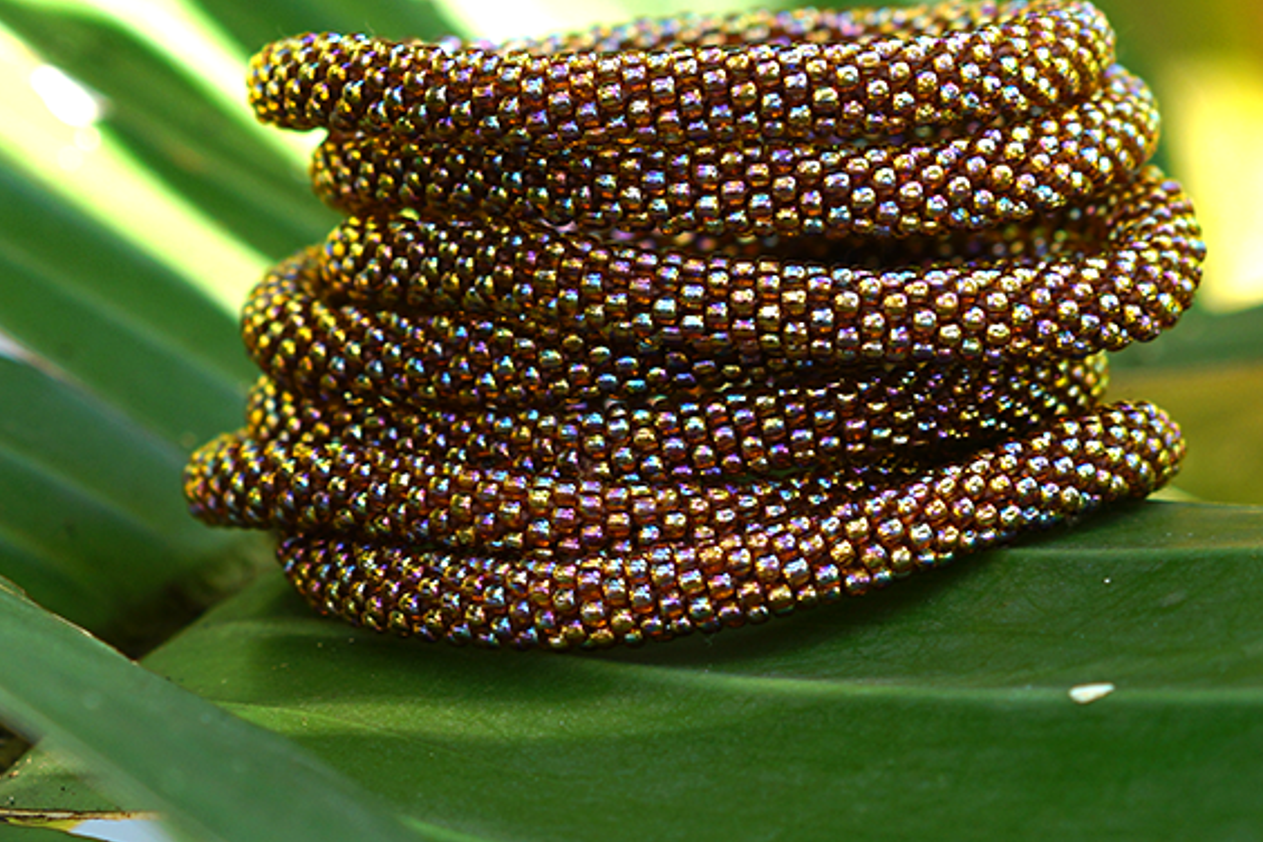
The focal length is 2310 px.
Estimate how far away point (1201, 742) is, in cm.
15.1
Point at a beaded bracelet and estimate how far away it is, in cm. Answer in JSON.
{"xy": [697, 314], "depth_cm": 17.2}
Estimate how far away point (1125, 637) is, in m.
0.163
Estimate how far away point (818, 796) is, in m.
0.157
